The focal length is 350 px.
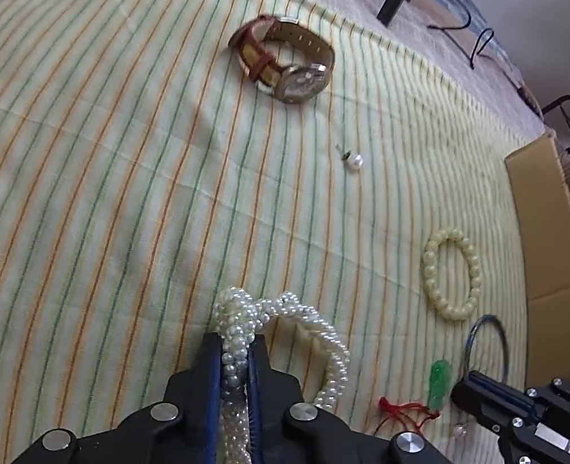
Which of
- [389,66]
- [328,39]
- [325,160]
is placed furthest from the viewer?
[389,66]

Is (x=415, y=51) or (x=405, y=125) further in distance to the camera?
(x=415, y=51)

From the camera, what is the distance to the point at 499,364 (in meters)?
0.21

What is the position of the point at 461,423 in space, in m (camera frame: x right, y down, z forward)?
(0.117, 0.115, 0.175)

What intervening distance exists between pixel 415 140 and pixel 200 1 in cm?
17.1

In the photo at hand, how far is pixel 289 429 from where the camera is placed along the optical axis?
0.236ft

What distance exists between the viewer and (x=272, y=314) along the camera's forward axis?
0.13m

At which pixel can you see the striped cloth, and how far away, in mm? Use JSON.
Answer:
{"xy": [32, 170], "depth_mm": 109}

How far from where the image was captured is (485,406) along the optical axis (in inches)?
6.13

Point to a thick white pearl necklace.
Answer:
[237, 323]

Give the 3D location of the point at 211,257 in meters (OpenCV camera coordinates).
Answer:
(-0.029, 0.010, 0.134)

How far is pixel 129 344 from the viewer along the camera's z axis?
110 millimetres

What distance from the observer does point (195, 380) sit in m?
0.09

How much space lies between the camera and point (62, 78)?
0.12m

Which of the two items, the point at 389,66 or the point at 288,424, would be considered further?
the point at 389,66

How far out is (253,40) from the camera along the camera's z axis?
0.543 feet

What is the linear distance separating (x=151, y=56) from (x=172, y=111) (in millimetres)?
38

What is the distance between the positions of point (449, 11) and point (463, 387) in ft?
2.22

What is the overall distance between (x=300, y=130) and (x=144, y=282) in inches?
4.43
